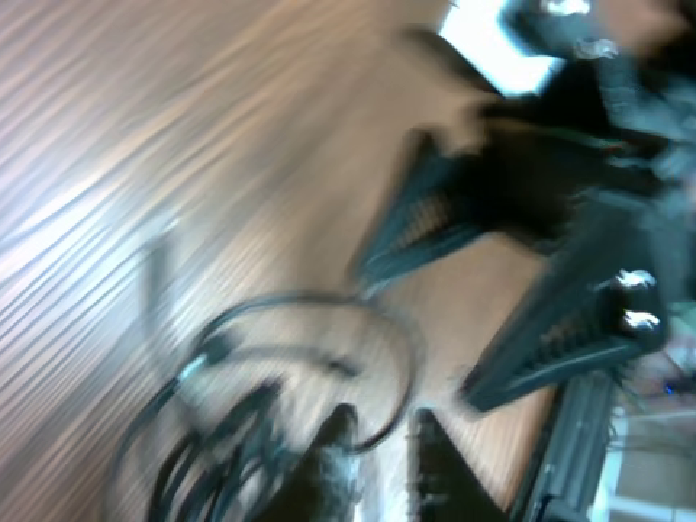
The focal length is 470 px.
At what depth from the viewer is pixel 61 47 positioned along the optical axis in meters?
0.282

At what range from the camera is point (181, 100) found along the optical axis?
1.002ft

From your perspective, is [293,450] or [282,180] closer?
[293,450]

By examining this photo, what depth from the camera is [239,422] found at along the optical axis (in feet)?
0.922

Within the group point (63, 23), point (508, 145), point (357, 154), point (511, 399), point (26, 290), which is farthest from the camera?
point (357, 154)

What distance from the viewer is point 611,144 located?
153 mm

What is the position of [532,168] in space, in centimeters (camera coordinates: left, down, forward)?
(-6.8, -3.4, 16.8)

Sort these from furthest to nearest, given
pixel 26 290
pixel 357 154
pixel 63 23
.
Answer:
pixel 357 154 → pixel 63 23 → pixel 26 290

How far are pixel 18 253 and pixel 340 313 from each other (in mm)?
180

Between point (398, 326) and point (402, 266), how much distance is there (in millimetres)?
128

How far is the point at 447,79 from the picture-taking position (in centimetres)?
41.5

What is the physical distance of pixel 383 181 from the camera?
1.184ft

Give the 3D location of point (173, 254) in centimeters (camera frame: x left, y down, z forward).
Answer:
(10.1, -0.4, 28.4)

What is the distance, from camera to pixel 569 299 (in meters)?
0.135

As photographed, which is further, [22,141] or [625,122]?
[22,141]

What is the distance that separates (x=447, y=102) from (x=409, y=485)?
1.018ft

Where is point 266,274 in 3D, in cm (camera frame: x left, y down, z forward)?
(5.1, 0.9, 30.6)

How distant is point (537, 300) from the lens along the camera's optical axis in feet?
0.454

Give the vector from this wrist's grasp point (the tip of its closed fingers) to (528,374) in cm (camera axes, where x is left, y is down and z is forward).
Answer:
(-5.1, 0.3, 5.5)

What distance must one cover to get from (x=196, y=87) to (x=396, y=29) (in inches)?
7.31

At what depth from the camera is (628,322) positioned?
151 millimetres

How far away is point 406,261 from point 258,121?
0.166 m

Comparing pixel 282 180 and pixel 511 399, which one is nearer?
pixel 511 399

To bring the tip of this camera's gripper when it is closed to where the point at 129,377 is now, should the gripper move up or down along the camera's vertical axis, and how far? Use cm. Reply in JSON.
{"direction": "down", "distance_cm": 2.8}

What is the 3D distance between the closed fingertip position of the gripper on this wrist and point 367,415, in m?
0.232

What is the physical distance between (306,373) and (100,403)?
0.113m

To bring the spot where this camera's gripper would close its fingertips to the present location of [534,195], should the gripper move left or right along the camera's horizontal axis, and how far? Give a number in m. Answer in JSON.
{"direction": "right", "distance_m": 0.066}
